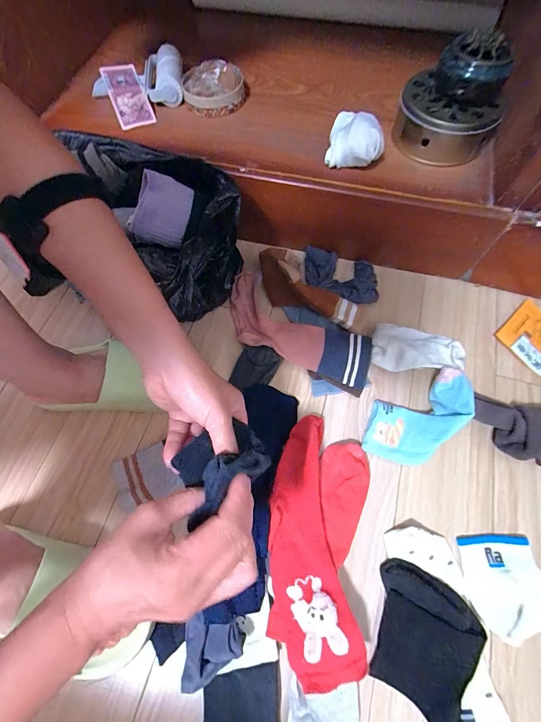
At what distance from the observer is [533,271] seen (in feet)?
1.623

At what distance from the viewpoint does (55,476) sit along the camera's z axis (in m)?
0.434

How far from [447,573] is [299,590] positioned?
18.8cm

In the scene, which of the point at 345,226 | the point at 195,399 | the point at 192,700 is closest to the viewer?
the point at 195,399

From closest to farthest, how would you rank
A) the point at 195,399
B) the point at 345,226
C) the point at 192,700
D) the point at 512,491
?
the point at 195,399 → the point at 192,700 → the point at 512,491 → the point at 345,226

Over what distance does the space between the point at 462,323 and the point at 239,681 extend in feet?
1.886

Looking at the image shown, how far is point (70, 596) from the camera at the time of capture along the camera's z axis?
201mm

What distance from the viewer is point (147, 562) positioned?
0.654 ft

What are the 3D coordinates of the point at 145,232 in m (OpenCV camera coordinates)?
(-0.173, -0.178, 0.427)

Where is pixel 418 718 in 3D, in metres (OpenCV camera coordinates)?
(0.158, 0.383, 0.330)

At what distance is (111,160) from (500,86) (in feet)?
1.801

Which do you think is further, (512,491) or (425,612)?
(512,491)

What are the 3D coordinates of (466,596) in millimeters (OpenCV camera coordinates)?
(236, 283, 370)

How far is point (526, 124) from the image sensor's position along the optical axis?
1.337ft

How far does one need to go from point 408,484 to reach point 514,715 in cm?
24.4

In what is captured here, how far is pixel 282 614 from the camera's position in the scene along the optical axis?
35.2 centimetres

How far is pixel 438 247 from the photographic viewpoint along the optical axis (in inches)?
19.61

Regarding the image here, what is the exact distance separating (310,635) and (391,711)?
12.3cm

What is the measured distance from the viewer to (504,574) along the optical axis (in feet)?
1.228

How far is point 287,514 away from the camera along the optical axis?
1.256 feet

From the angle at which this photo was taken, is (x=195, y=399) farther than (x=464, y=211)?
No

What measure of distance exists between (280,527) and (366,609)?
0.463ft

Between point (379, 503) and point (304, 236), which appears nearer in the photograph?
point (379, 503)
